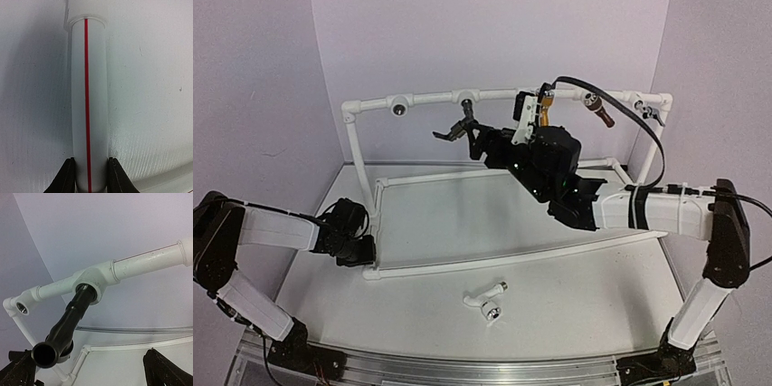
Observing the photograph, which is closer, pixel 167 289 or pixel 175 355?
pixel 175 355

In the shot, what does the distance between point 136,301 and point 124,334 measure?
0.166 m

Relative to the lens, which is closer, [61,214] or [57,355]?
[57,355]

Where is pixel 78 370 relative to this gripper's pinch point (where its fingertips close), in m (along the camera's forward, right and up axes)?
(0.412, -0.067, -0.285)

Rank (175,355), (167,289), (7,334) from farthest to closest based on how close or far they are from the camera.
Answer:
(7,334), (167,289), (175,355)

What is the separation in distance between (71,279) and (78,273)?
16mm

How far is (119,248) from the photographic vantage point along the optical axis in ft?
1.596

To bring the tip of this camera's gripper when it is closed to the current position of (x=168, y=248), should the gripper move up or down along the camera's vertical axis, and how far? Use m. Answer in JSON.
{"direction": "up", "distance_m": 0.098}

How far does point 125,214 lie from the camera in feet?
1.341

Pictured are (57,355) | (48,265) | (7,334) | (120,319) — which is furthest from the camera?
(48,265)

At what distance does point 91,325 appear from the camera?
0.793 meters

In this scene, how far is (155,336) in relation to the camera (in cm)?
52.1

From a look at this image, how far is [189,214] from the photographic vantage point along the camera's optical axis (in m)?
0.310

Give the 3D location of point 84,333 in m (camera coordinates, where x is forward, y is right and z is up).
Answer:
(0.745, -0.065, -0.246)

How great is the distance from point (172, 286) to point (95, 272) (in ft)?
1.317

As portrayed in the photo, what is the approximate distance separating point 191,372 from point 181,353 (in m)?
0.086

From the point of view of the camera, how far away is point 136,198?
1.195 feet

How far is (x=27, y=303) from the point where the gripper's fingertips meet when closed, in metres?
0.186

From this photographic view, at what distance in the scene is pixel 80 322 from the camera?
33.07 inches

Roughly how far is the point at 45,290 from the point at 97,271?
0.367ft

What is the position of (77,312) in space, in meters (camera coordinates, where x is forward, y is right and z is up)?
(0.133, -0.018, -0.022)

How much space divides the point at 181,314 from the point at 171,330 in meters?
0.082

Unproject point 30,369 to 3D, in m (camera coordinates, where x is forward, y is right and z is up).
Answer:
(0.080, -0.047, -0.058)

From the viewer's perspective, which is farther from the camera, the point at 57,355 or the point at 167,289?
the point at 167,289

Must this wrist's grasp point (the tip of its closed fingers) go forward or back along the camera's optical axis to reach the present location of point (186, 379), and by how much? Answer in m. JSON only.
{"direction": "back", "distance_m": 0.041}

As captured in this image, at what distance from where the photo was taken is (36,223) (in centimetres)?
60.2

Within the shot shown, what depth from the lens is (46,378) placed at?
1.668 feet
